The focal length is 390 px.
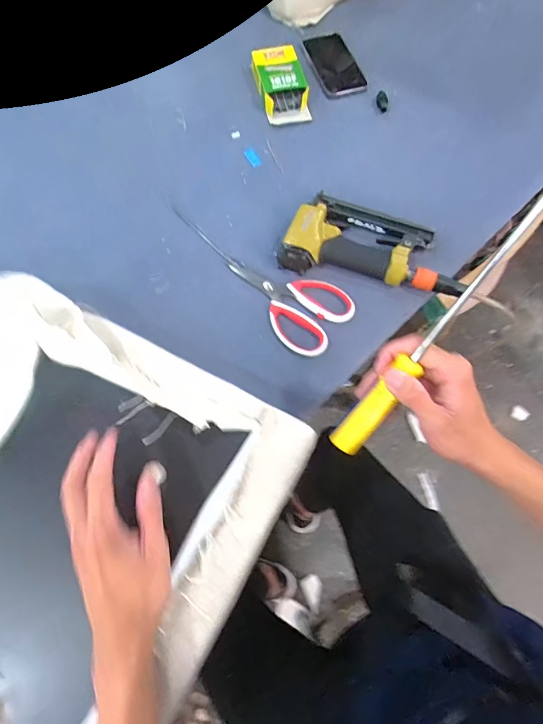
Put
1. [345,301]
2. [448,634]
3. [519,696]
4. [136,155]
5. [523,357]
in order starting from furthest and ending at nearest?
[523,357] → [136,155] → [345,301] → [448,634] → [519,696]

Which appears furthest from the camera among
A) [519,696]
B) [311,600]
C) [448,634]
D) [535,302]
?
[535,302]

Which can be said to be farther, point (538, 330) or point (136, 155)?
point (538, 330)

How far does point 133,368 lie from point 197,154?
40.0cm

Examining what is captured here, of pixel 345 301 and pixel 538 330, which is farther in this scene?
pixel 538 330

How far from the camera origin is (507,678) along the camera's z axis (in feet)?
1.246

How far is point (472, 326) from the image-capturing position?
4.503 ft

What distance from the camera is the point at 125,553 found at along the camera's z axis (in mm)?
317

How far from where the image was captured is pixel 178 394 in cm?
42.5

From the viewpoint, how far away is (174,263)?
557mm

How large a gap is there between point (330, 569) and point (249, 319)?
33.46 inches

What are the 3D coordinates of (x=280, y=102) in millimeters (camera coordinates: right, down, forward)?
(16, -446, 678)

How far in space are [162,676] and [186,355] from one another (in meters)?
0.329

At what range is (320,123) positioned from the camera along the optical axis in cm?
68.8

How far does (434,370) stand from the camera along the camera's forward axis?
0.338 metres

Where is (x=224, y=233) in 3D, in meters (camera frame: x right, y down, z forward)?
(-0.069, -0.190, 0.583)

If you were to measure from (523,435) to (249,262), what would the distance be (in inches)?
45.09

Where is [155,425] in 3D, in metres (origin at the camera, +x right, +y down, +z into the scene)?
(-0.122, 0.067, 0.415)

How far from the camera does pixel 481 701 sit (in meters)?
0.375

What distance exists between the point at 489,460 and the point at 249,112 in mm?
671

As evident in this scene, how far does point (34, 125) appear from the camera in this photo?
0.657m

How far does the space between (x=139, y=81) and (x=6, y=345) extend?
559 mm

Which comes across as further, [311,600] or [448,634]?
[311,600]
